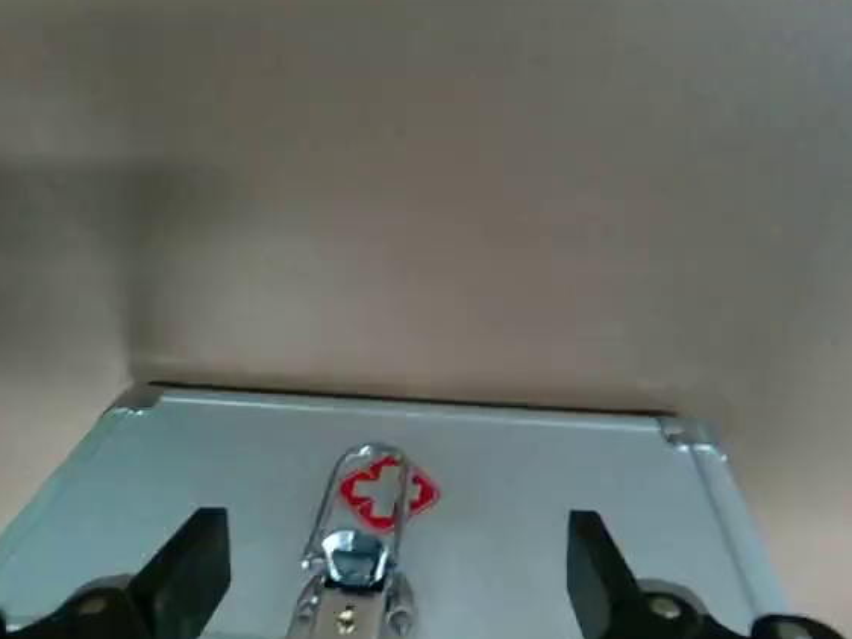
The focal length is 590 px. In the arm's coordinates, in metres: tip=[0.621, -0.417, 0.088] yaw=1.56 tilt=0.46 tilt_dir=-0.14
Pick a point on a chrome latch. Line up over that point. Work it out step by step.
Chrome latch: pixel (350, 627)
Spot straight below the gripper: (429, 333)
Offset right in the picture ≈ -0.012 m
Offset up in the picture ≈ -0.018 m
Picture right, in the arm's axes = (cos(yaw), sin(yaw)) = (cos(1.56), sin(1.56)) = (0.011, 1.000)
Picture up, in the arm's axes = (-sin(yaw), cos(yaw)) = (-1.000, 0.011)
Move = offset right · picture right + offset up · picture up = -0.012 · (0.011, 1.000) + (-0.018) · (-1.000, 0.011) = (0.018, -0.012) m
Target = tip + move = (0.621, -0.417) + (0.018, -0.012) = (0.639, -0.429) m
Length of the move = √(0.018² + (-0.012)²) = 0.022 m
Lined up already (within 0.02 m)? 0.022 ≥ 0.02, so no
